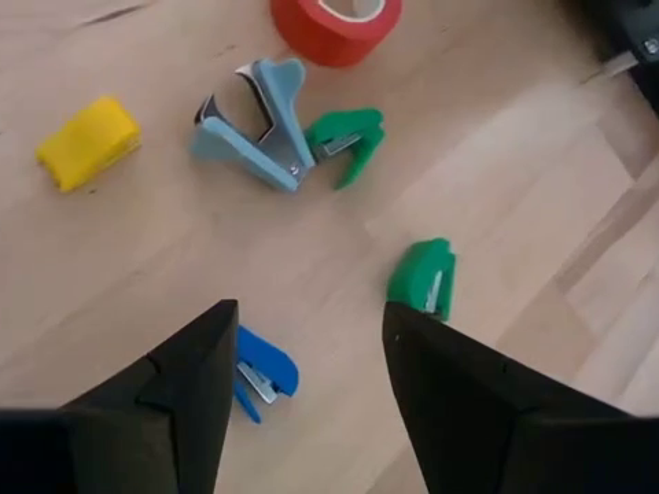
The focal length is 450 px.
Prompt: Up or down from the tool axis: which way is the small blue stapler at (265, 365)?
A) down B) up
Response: A)

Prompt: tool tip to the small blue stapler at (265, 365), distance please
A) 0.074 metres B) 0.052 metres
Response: A)

